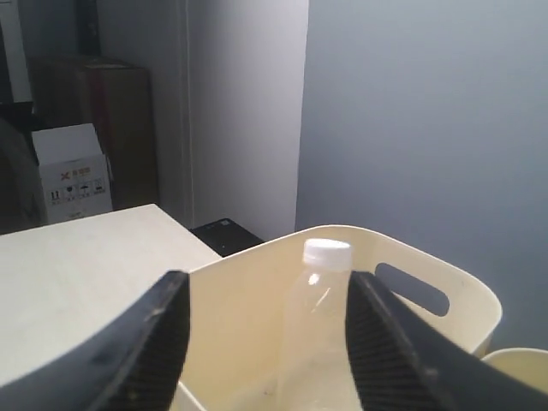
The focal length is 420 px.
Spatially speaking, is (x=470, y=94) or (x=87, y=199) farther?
(x=87, y=199)

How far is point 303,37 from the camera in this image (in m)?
1.032

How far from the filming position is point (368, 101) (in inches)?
31.85

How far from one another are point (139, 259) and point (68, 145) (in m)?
0.984

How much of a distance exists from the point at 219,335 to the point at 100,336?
0.979ft

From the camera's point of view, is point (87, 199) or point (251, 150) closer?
point (251, 150)

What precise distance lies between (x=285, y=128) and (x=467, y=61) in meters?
0.559

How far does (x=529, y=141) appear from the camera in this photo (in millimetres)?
602

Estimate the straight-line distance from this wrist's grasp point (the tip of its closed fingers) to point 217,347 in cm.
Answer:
26.8

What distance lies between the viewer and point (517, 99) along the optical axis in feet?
1.981

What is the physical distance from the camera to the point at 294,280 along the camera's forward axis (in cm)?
41.5

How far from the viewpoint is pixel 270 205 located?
125.1 cm

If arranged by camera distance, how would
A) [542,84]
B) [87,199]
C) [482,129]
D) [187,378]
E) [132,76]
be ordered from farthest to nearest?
[132,76], [87,199], [482,129], [542,84], [187,378]

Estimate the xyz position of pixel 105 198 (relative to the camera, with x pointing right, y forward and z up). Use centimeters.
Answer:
(-62.7, 159.2, -3.9)

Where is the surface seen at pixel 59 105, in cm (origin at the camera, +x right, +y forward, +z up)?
(-93.5, 186.7, 36.0)

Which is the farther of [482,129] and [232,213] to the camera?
[232,213]

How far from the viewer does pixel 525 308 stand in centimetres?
64.7

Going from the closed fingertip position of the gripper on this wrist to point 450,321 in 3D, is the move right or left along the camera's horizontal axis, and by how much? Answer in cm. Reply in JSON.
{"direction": "right", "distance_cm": 14.5}

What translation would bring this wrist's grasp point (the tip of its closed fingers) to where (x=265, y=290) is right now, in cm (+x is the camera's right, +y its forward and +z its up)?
(-0.6, 27.2, -6.4)

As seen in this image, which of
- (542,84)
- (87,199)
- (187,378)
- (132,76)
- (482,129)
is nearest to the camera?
(187,378)

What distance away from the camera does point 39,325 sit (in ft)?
1.601

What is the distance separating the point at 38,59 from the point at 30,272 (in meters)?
1.714

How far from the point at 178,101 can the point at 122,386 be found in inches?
63.87

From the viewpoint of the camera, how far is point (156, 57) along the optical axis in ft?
5.578

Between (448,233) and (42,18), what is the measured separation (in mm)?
2244

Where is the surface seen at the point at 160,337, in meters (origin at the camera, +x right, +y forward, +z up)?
(-0.024, 0.090, -0.032)

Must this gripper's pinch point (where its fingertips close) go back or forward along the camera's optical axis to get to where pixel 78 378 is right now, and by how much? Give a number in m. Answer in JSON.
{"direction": "back", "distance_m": 0.053}
